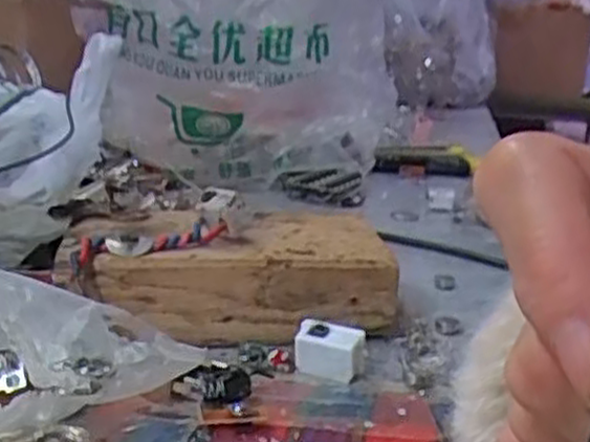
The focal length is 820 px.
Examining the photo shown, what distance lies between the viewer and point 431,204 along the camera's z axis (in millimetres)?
621

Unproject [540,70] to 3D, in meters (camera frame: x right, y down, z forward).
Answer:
(0.470, -0.288, 1.566)

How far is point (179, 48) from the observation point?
564mm

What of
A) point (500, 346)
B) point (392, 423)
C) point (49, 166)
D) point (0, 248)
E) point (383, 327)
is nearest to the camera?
point (500, 346)

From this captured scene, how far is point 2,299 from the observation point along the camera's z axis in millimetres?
264

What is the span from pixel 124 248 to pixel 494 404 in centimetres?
18.2

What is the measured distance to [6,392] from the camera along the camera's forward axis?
11.28 inches

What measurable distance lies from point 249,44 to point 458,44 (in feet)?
2.612

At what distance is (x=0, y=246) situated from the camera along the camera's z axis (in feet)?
1.409

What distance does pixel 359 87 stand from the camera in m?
0.659

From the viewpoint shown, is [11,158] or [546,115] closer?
[11,158]

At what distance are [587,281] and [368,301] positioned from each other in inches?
9.27

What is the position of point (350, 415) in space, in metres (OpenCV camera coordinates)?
(0.020, 0.069, 0.292)

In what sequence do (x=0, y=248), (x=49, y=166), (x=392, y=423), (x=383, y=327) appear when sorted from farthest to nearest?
(x=49, y=166) > (x=0, y=248) > (x=383, y=327) > (x=392, y=423)

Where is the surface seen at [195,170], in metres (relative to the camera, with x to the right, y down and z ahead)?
(-0.075, -0.038, 0.621)

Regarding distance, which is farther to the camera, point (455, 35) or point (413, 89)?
point (455, 35)

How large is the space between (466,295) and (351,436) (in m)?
0.175

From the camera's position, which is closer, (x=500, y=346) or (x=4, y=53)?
(x=500, y=346)

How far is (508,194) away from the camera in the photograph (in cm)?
13.8

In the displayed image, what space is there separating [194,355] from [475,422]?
0.100 m

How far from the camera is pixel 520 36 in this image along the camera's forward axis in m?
1.542

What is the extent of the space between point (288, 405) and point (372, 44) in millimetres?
458

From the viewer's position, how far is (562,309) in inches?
4.88
